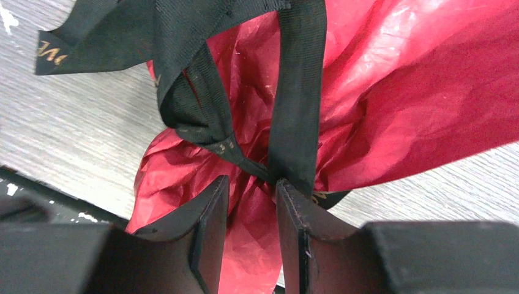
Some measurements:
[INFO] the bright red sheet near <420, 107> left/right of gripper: right
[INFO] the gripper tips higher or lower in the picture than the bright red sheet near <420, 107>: lower
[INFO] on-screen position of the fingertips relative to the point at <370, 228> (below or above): above
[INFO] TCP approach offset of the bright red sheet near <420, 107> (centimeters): 2.0
